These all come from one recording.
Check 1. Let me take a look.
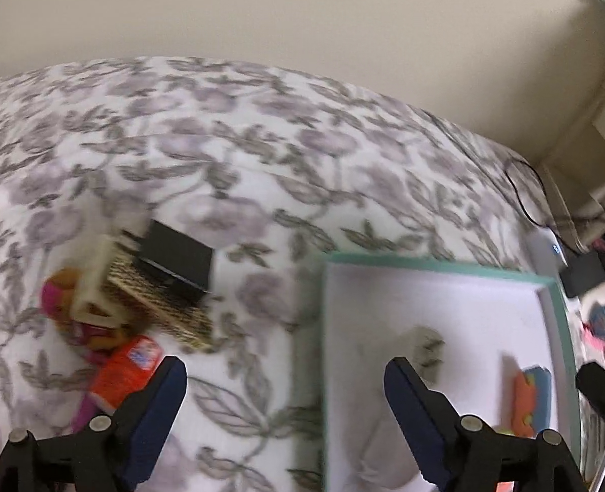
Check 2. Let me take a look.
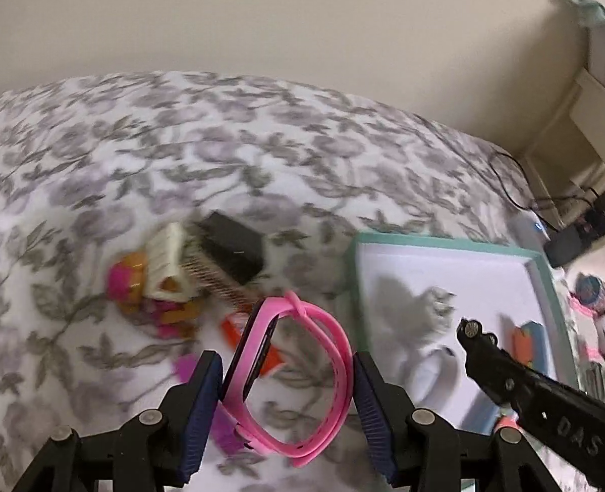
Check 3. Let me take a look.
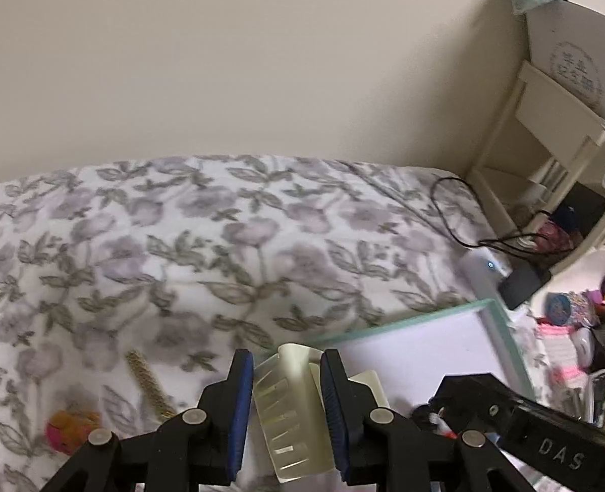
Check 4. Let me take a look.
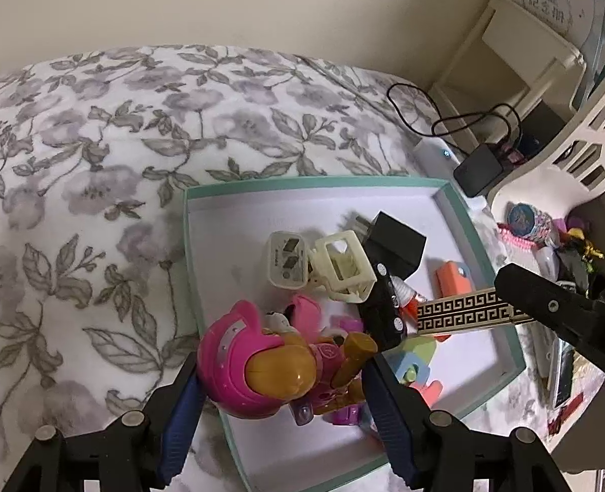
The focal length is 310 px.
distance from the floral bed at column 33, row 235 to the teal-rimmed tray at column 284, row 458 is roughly 27 cm
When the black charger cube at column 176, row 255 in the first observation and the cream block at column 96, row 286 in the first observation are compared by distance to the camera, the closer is the cream block.
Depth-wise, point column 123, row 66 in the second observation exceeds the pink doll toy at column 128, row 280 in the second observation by 22 cm.
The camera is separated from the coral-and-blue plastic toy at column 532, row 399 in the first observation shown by 19 cm.
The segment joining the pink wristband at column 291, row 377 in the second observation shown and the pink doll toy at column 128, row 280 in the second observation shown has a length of 14 cm.
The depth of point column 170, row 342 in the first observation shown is 19 cm.
